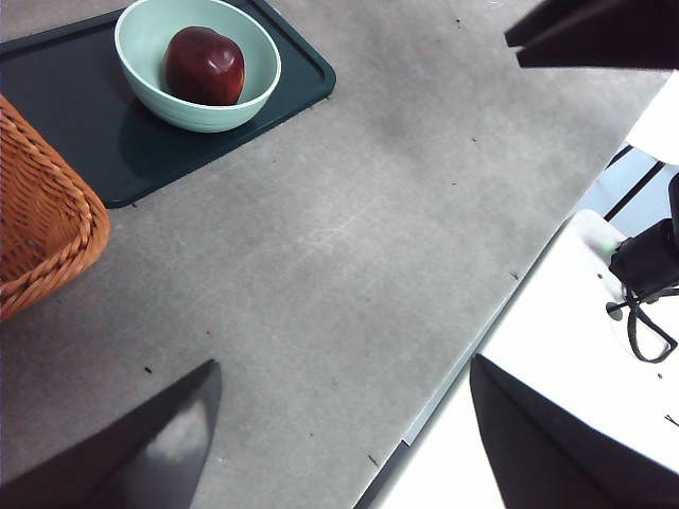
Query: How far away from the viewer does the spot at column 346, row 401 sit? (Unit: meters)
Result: It's roughly 0.341 meters from the lens.
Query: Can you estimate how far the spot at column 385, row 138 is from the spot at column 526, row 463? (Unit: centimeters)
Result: Roughly 41.4 centimeters in a straight line.
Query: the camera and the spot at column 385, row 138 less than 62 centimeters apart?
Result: yes
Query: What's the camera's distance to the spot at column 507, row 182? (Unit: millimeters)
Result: 509 millimeters, roughly.
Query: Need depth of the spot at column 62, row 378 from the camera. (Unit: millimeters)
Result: The depth is 287 millimeters.
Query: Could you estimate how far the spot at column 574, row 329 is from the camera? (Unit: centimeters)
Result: Maybe 44.4 centimeters.
